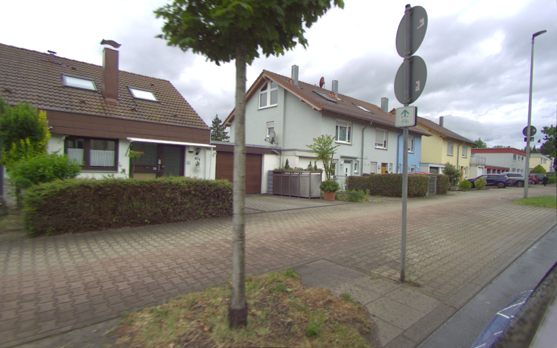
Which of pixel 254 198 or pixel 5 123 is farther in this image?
pixel 254 198

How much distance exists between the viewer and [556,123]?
133 ft

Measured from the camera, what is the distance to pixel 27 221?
16.6 feet

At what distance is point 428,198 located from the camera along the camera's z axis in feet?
45.7

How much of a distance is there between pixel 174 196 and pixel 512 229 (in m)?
8.51

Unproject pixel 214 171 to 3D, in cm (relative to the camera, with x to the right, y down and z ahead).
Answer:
(-292, 3, 1398)

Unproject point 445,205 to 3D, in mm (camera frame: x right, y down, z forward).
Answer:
(6746, 1311, 11355)

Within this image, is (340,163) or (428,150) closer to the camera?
(340,163)

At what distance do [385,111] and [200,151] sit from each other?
73.4 feet

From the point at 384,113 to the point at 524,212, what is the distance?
17.7 m

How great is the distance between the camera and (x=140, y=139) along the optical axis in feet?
35.8

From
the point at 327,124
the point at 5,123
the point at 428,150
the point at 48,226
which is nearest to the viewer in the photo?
the point at 48,226

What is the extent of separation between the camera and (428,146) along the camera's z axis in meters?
33.3

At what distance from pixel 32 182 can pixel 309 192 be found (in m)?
9.98

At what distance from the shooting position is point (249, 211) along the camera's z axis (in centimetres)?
849

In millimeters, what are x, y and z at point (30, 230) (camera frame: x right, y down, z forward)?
(-4306, 1021, 5085)

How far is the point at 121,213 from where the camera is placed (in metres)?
6.20

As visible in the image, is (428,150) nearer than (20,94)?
No

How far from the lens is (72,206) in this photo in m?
5.56

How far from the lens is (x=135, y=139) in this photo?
10.6 m

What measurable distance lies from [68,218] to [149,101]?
369 inches

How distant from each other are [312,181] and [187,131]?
20.3ft

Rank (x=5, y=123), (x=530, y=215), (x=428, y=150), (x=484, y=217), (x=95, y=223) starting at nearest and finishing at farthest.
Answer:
(x=95, y=223) < (x=5, y=123) < (x=484, y=217) < (x=530, y=215) < (x=428, y=150)
